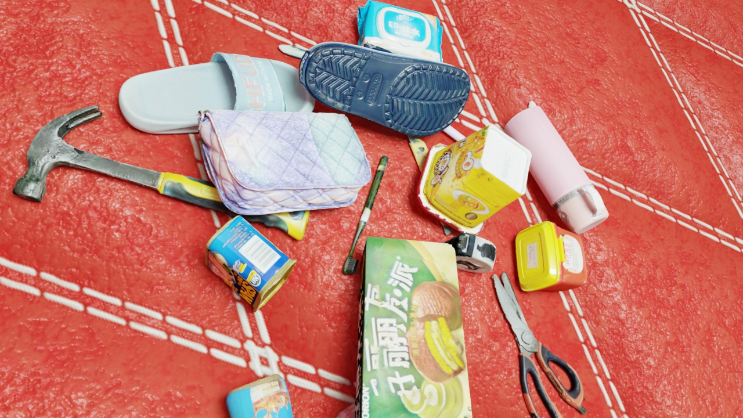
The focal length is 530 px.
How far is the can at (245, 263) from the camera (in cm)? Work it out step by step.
Edges: (216, 231), (278, 290)
Physical size across the line of sight: about 9.7 cm
Size in pixels = sqrt((278 - 216)^2 + (290 - 231)^2) = 86 px
Distance from the camera = focal length * physical size / size in pixels = 530 * 9.7 / 86 = 59.8 cm
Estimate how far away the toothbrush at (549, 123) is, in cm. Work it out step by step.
Edges: (535, 102), (547, 198)
Physical size across the line of sight: about 15.4 cm
Size in pixels = sqrt((547 - 535)^2 + (198 - 102)^2) = 97 px
Distance from the camera = focal length * physical size / size in pixels = 530 * 15.4 / 97 = 84.1 cm
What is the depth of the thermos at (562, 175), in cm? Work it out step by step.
Edges: (517, 113), (593, 228)
Physical size across the line of sight: about 20.4 cm
Size in pixels = sqrt((593 - 517)^2 + (228 - 113)^2) = 138 px
Distance from the camera = focal length * physical size / size in pixels = 530 * 20.4 / 138 = 78.3 cm
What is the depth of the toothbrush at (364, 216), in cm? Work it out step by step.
Edges: (386, 156), (347, 275)
Physical size across the line of sight: about 17.0 cm
Size in pixels = sqrt((386 - 347)^2 + (275 - 156)^2) = 125 px
Distance from the camera = focal length * physical size / size in pixels = 530 * 17.0 / 125 = 72.1 cm
